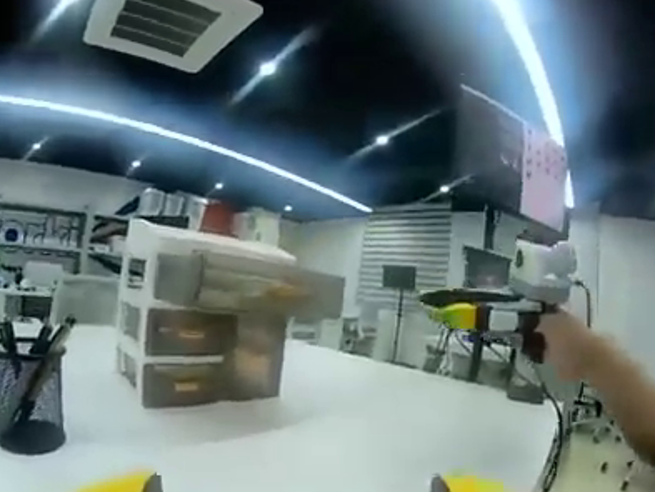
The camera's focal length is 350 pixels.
the spot at <452, 271> range from camera:
5.1 m
the pens @ <45, 361> depth (from camera):
0.2 m
camera depth of the spot at <420, 182>:
5.0 m
measured distance the spot at <420, 182> to the pens @ <45, 361>:
5.1 m
distance camera to the spot at <279, 69>:
2.8 m
